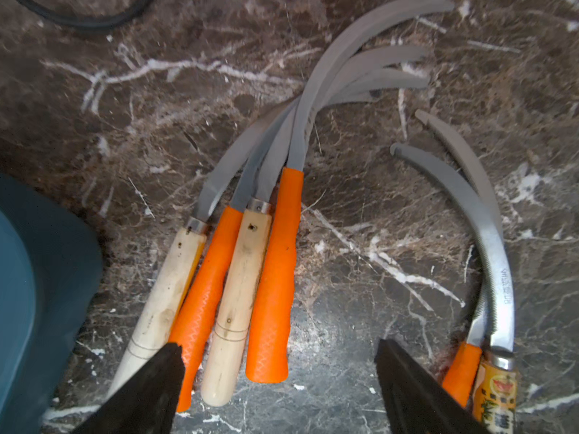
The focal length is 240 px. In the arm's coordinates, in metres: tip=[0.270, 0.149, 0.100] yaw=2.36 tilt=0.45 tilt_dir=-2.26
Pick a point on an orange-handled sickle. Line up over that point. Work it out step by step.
Orange-handled sickle: at (270, 323)
Where the gripper would land: (286, 289)
Offset right in the image ≈ -0.011 m
Offset up in the image ≈ -0.023 m
Image right, in the arm's axes = (cos(yaw), sin(yaw)) = (cos(2.36), sin(2.36)) = (-0.710, 0.704)
Image up, in the arm's axes = (-sin(yaw), cos(yaw)) = (-0.704, -0.710)
Move = offset right * image right + offset up * image up = -0.011 * (-0.710, 0.704) + (-0.023) * (-0.704, -0.710) = (0.024, 0.009) m
Target = tip + move = (0.270, 0.149) + (0.024, 0.009) = (0.294, 0.158) m
Length of the move = sqrt(0.024^2 + 0.009^2) = 0.026 m
Lined up before moving (within 0.02 m)? 0.026 >= 0.02, so no
